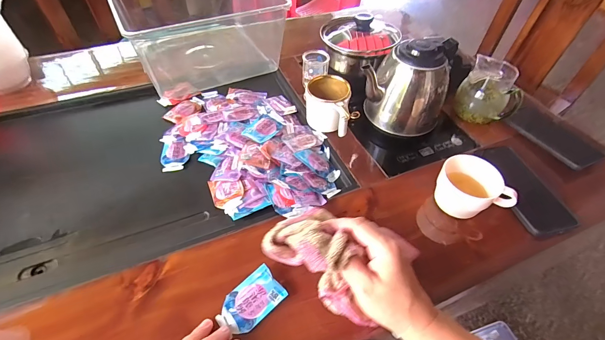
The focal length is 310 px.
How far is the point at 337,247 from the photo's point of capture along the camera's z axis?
1.017 feet

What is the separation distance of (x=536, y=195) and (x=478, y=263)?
205 millimetres

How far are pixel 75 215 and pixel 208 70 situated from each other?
0.383 metres

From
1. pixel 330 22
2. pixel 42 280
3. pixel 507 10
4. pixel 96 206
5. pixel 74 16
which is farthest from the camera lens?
pixel 507 10

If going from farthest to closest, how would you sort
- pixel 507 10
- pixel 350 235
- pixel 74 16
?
pixel 507 10 > pixel 74 16 > pixel 350 235

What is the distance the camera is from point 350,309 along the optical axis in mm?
312

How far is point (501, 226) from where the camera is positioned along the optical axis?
1.458ft

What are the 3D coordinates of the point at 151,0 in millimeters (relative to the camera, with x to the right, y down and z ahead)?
(-601, -675, 1243)

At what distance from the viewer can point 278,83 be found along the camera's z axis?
2.204 feet

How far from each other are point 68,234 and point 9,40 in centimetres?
41.8

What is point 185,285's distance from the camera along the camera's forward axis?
381 millimetres

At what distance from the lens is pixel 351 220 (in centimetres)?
34.1

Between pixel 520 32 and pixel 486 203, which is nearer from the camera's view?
pixel 486 203

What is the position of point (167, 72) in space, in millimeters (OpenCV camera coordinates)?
(-280, -202, 648)

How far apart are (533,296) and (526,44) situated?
94.9 centimetres

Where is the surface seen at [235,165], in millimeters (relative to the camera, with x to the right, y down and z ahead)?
(-102, -6, 474)

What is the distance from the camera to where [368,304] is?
30.3 centimetres

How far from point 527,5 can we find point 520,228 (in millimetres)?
1130

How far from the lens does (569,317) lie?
3.573 ft

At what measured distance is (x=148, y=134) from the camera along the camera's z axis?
0.689 meters

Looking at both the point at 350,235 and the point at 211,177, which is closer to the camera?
the point at 350,235

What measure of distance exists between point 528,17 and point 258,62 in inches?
43.85

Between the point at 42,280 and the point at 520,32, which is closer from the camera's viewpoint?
the point at 42,280
